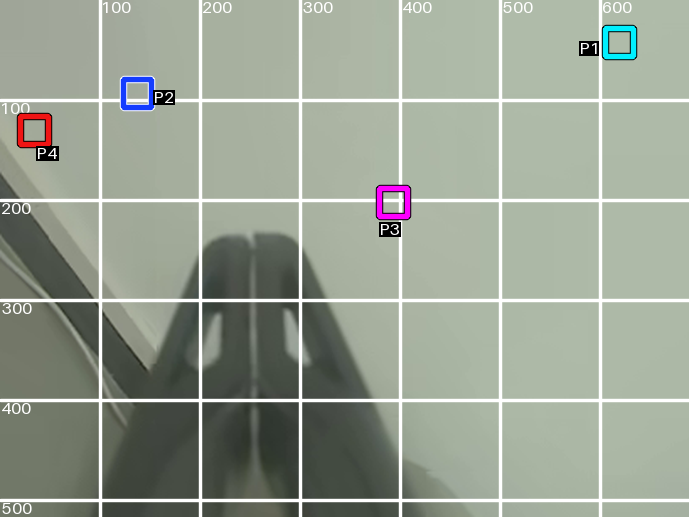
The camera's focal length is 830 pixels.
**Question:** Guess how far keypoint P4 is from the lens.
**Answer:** approx. 0.747 meters

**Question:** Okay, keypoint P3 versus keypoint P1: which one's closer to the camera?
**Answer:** keypoint P1

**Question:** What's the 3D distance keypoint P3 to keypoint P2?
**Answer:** approx. 0.256 meters

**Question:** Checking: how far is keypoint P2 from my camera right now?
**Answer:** approx. 0.715 meters

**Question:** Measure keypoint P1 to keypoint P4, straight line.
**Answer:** approx. 0.521 meters

